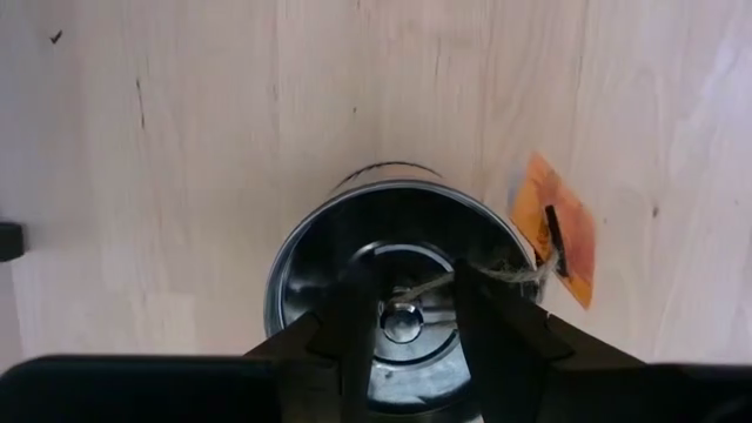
Input: How far apart are the jaw tips and the orange tag at (557, 232)? Use cm.
Output: 9.9 centimeters
